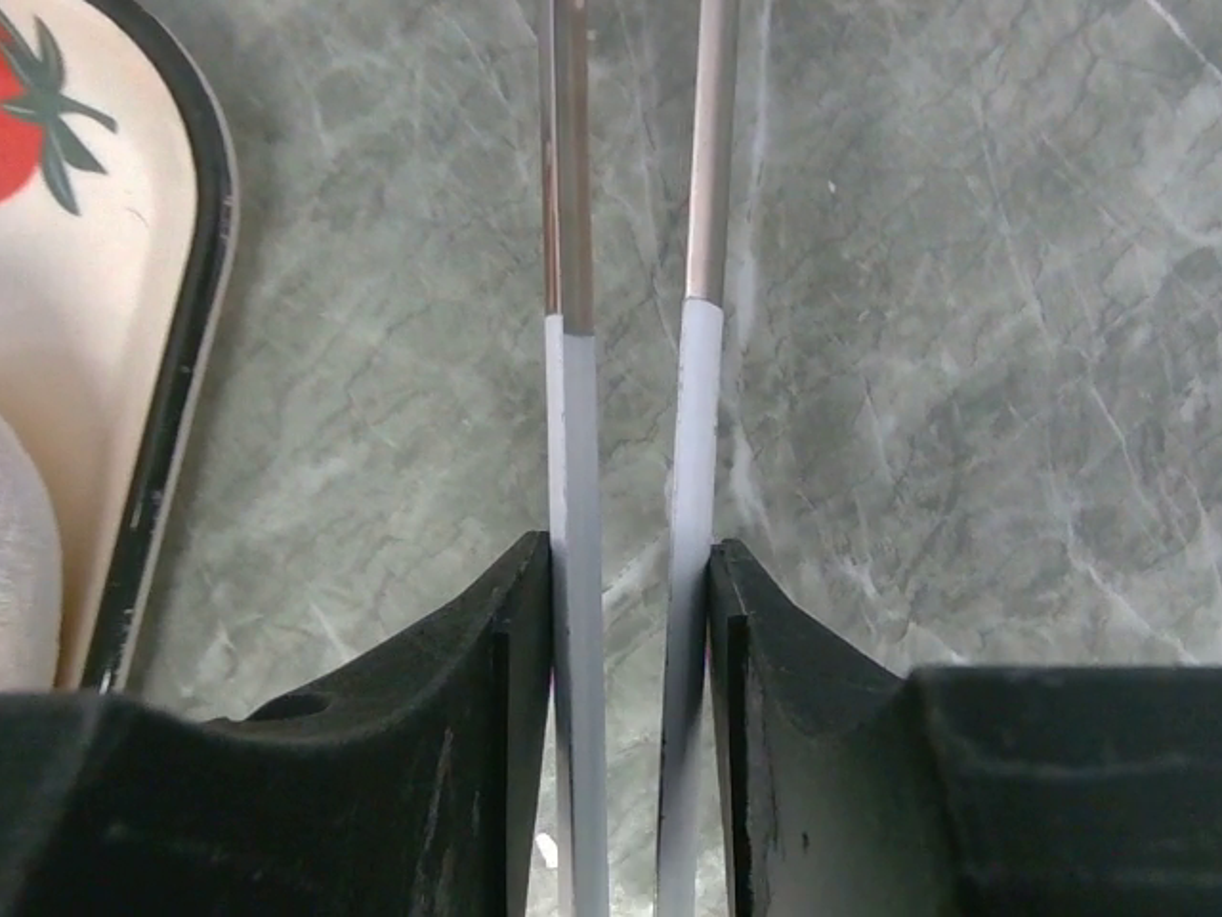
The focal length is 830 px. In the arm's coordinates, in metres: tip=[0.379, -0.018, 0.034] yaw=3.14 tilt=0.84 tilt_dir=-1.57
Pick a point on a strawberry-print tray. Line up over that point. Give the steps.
Strawberry-print tray: at (37, 151)
Spot straight below the gripper: (642, 538)
Error right in the picture: about -0.125 m
Error up in the picture: about 0.082 m
Picture right, in the arm's axes = (cos(yaw), sin(yaw)) = (cos(3.14), sin(3.14)) = (-1.000, 0.002)
Picture up, in the arm's axes = (-sin(yaw), cos(yaw)) = (-0.002, -1.000)
Move = error right * picture right + error up * picture up = -0.125 * (-1.000, 0.002) + 0.082 * (-0.002, -1.000) = (0.125, -0.082) m
Goal = tip + move = (0.379, -0.018) + (0.125, -0.082) = (0.504, -0.100) m
Length of the move = sqrt(0.125^2 + (-0.082)^2) = 0.149 m
Lined up to begin with (within 0.02 m)? 0.149 >= 0.02, so no
